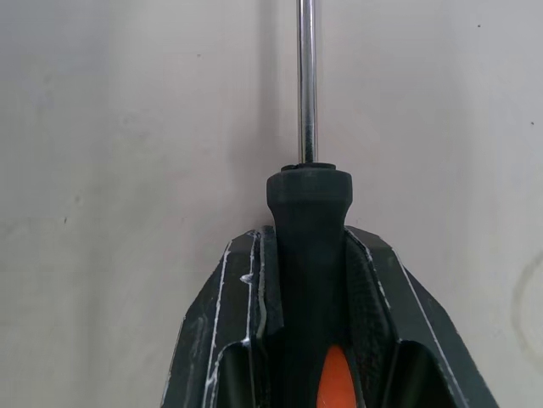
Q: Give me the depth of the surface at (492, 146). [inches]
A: 5.1 in.
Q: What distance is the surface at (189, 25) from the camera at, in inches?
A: 4.7 in.
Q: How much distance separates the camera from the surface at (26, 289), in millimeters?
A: 101 mm.
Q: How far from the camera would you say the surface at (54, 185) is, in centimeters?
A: 10.6 cm.
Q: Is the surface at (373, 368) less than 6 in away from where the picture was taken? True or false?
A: True.
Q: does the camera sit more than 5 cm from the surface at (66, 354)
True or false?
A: True.
